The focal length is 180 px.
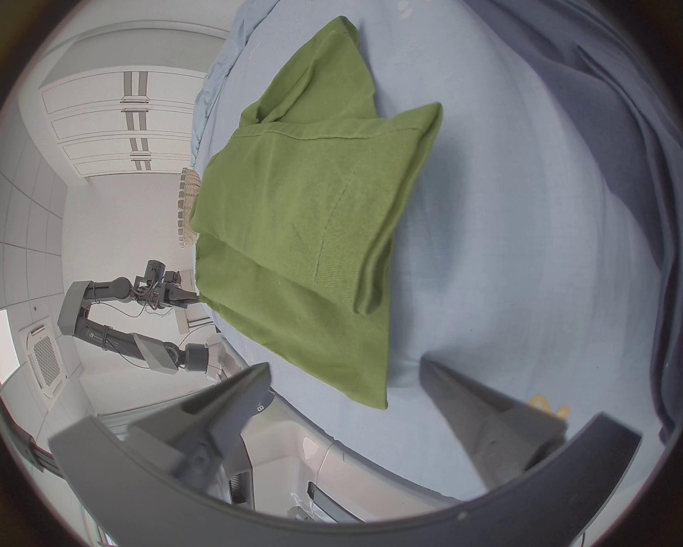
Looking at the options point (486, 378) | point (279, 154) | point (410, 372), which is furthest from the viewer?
point (279, 154)

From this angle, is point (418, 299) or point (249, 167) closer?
point (418, 299)

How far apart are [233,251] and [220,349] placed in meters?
0.345

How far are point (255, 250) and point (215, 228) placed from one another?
0.448 ft

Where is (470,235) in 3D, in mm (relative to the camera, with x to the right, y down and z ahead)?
(50, -15, 62)

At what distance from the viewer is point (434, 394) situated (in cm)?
7.2

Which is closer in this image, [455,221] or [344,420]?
[455,221]

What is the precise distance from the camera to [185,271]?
246.6 cm

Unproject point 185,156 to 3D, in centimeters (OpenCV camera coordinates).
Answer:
(-169.1, -127.8, 142.3)

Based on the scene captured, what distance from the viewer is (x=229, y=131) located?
10.95 inches

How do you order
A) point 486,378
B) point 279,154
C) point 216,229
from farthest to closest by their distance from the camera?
1. point 216,229
2. point 279,154
3. point 486,378

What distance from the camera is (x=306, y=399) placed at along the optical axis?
0.552 feet

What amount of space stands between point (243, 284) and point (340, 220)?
0.552ft

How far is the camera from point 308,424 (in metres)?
0.179

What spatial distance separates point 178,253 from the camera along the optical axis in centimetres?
238.8

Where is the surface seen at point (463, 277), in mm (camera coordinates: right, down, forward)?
(49, 1, 66)

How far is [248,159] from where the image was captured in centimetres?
13.9

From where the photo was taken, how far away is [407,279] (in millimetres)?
83

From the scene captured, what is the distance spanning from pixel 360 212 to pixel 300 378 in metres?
0.171

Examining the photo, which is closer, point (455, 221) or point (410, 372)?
point (455, 221)

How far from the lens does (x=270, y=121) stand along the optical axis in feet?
0.458

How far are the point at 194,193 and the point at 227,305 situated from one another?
449mm

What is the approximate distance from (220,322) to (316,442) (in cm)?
38.5
